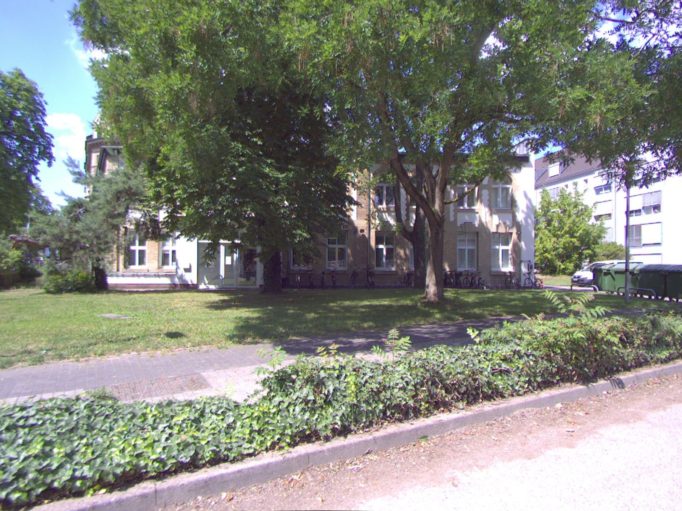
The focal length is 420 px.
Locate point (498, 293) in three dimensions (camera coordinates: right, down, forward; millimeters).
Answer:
(5922, 1383, 16143)

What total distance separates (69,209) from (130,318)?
463 inches

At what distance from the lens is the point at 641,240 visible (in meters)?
46.0

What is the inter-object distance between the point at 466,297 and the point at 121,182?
1411 cm

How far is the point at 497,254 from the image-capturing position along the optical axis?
2608cm

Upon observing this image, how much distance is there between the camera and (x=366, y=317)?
9.42m

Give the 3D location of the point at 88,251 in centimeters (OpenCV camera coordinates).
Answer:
(-1055, -14, 1710)

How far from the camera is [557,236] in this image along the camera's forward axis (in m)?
38.0

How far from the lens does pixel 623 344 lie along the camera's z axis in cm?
557

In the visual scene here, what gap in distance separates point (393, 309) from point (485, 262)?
16896mm

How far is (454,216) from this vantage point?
25674mm

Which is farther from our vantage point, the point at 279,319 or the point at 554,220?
the point at 554,220

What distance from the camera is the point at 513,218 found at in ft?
85.1

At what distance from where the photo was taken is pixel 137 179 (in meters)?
17.4

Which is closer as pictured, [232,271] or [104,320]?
[104,320]

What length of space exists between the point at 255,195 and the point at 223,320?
3571 millimetres

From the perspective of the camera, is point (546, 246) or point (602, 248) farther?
point (602, 248)

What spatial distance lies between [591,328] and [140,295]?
45.4 ft

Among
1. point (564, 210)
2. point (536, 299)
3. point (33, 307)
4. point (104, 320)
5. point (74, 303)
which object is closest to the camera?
point (104, 320)

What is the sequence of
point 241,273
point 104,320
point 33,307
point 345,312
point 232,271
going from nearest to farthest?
point 104,320
point 345,312
point 33,307
point 232,271
point 241,273

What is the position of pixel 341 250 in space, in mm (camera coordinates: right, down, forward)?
(-29, -378, 30724)

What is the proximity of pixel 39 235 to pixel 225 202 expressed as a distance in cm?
1034

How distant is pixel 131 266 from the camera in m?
23.8
